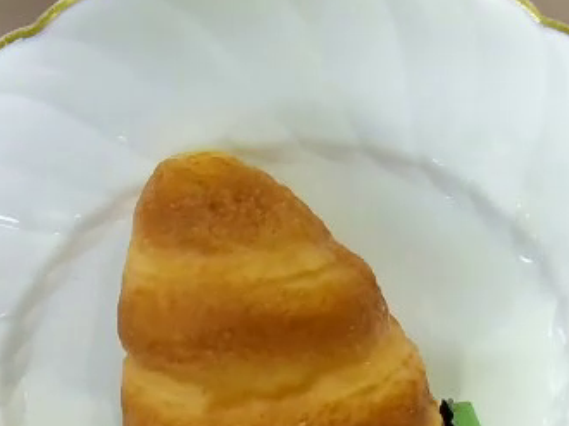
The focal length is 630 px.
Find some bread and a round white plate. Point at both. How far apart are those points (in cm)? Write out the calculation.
Bread: pixel (266, 419), depth ≈ 10.7 cm
Round white plate: pixel (516, 194), depth ≈ 12.3 cm
Offset across the image ≈ 6.8 cm
Depth offset = 12.3 - 10.7 = 1.6 cm
Distance = √(offset across the image² + depth offset²) = √(6.8² + 1.6²) = 7.0 cm
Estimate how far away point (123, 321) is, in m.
0.115
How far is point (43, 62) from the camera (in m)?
0.109
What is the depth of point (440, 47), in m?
0.108
